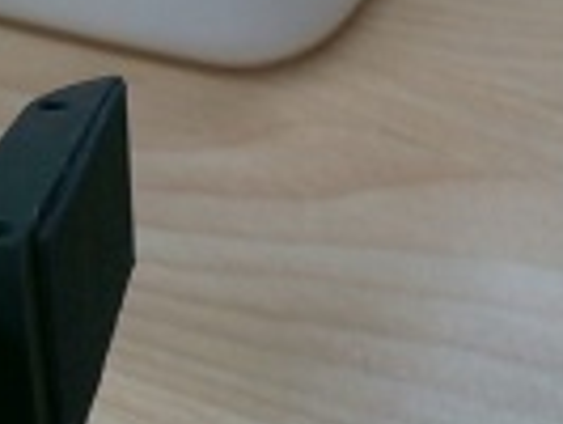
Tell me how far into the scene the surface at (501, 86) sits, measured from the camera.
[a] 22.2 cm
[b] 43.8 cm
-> a
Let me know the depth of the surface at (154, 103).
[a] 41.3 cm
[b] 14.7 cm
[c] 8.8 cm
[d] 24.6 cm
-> d
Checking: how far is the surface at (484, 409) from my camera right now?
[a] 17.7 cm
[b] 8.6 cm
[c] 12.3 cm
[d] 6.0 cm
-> a
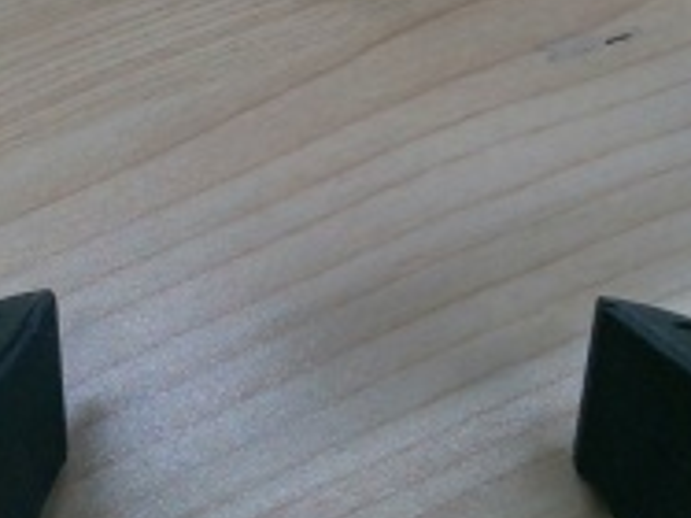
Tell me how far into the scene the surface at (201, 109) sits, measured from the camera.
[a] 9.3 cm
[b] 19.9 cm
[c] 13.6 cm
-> c
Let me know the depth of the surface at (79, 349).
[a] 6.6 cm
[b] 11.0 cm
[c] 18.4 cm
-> b
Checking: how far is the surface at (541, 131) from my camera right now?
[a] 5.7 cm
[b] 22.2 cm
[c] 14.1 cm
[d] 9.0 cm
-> c
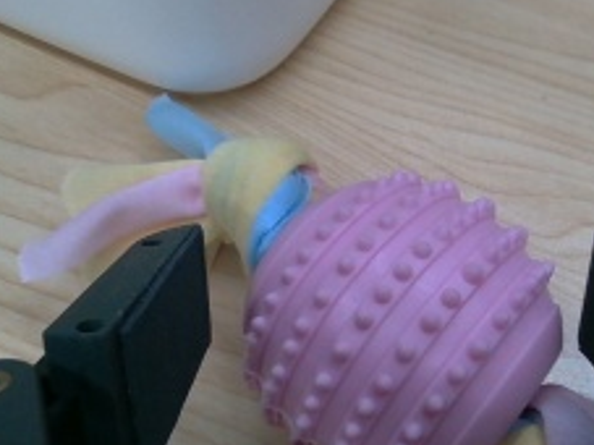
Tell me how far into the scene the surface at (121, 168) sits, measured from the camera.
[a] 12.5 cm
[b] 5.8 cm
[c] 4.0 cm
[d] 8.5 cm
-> a
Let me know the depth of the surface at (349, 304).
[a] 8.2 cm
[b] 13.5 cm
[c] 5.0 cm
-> a
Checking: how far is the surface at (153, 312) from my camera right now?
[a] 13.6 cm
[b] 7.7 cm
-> b
